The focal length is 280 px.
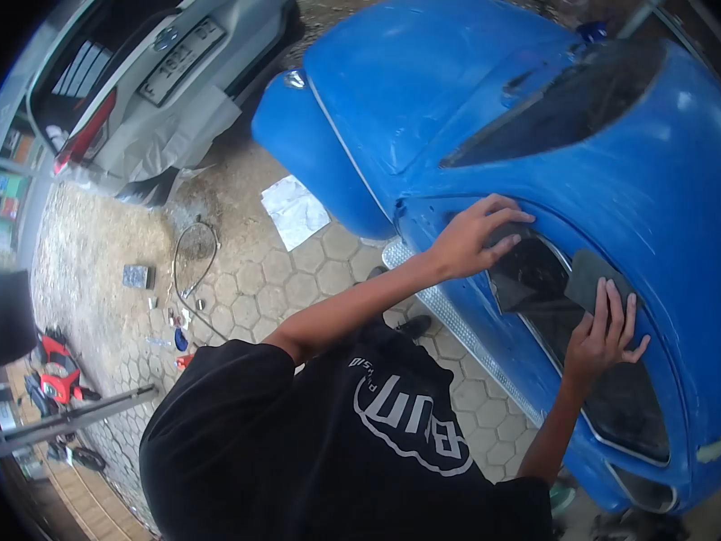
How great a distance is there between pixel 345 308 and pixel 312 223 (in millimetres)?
1251

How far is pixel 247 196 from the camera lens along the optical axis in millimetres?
1644

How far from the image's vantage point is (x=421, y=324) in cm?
139.3

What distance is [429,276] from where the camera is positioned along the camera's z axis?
0.33 meters

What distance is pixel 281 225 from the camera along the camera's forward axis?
1.58 metres

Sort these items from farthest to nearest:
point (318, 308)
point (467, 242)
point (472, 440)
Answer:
1. point (472, 440)
2. point (318, 308)
3. point (467, 242)

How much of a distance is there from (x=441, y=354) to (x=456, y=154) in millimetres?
1153

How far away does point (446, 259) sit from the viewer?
0.33 metres

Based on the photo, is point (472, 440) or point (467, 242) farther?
point (472, 440)

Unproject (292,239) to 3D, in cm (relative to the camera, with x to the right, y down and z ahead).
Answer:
(-39.7, -17.7, 156.8)

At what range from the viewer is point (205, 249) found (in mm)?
1687

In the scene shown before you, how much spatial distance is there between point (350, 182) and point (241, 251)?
39.43 inches

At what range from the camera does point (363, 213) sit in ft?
3.26

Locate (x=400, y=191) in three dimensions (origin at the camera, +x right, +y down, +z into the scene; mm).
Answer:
(99, -201, 673)

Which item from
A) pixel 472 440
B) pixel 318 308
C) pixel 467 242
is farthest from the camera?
pixel 472 440

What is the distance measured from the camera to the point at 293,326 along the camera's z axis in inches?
13.94

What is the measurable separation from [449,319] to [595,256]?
98.7 cm

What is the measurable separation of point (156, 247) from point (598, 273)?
2.37 m

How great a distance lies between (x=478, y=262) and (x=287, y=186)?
148.6 centimetres

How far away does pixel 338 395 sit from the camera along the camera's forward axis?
0.25 metres

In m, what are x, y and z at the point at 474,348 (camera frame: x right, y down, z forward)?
(0.529, 0.363, 1.181)
